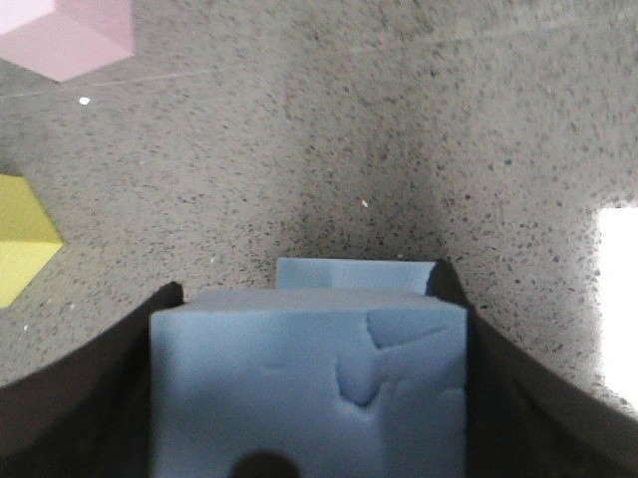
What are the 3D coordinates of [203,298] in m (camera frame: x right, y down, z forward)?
(-0.026, 0.019, 0.111)

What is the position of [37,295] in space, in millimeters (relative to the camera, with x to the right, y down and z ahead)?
(-183, 51, 319)

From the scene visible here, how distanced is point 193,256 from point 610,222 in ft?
0.680

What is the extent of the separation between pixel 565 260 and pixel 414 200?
0.070 m

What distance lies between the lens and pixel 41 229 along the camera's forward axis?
30.8 centimetres

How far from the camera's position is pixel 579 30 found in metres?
0.217

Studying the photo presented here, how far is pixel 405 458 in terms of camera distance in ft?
0.299

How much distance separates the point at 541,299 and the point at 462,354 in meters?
0.137

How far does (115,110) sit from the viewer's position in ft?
1.013

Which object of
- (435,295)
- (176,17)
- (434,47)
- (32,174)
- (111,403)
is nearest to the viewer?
(111,403)

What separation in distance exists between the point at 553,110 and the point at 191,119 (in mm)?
192

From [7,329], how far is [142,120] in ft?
0.548

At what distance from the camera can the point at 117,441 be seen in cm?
8.0

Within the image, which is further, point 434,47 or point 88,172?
point 88,172

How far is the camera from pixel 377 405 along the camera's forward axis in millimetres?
91

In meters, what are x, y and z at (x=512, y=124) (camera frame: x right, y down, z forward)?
(0.087, -0.042, 0.223)

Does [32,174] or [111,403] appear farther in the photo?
[32,174]

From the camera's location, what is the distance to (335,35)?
259 millimetres

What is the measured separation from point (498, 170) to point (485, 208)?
1.8 cm

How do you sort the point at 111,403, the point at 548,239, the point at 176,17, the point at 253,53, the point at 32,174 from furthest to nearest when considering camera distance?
the point at 32,174
the point at 176,17
the point at 253,53
the point at 548,239
the point at 111,403

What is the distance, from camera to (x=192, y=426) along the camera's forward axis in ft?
0.291

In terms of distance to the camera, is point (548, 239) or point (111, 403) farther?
point (548, 239)

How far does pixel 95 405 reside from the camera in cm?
7.3
